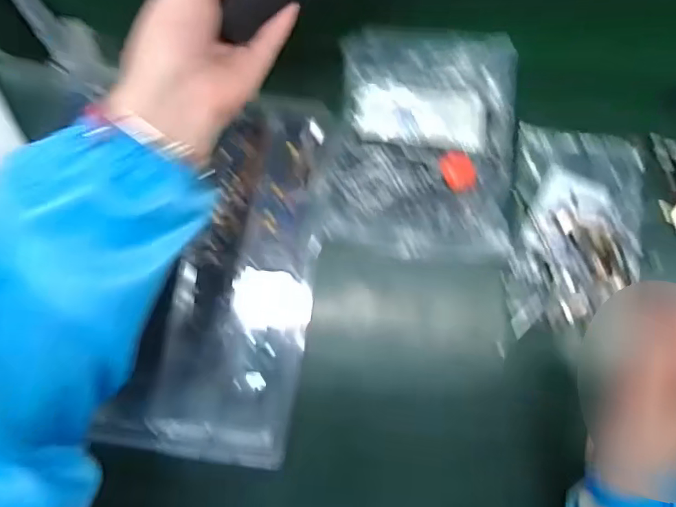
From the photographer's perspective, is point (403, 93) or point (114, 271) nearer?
point (114, 271)

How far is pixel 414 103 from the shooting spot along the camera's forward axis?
397 millimetres

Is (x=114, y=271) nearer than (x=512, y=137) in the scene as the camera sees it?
Yes

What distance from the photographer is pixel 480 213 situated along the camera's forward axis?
1.285ft

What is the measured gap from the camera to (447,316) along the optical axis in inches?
15.65

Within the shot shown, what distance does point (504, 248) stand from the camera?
38.6 cm

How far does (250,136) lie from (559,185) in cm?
25.2

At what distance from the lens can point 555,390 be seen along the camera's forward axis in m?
0.389

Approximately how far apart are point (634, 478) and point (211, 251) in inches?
12.36

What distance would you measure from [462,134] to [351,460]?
274mm

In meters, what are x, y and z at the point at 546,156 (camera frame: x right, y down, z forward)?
(0.171, -0.080, 0.419)

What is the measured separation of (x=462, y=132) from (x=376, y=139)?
0.069m

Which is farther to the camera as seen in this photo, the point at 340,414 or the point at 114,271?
the point at 340,414

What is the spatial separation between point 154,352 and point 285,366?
0.308 ft

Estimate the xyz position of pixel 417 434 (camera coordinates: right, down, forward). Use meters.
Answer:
(0.063, 0.143, 0.400)

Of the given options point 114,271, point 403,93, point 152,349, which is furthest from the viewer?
point 403,93

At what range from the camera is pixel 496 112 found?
0.411 meters

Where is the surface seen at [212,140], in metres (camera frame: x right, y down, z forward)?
(-0.066, -0.059, 0.266)

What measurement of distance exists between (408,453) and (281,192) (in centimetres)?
22.9

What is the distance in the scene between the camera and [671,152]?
42.1 centimetres

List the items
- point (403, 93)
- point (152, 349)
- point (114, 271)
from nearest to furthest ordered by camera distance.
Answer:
point (114, 271), point (152, 349), point (403, 93)

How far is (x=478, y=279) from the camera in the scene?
1.295 ft

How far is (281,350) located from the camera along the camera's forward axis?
14.85 inches
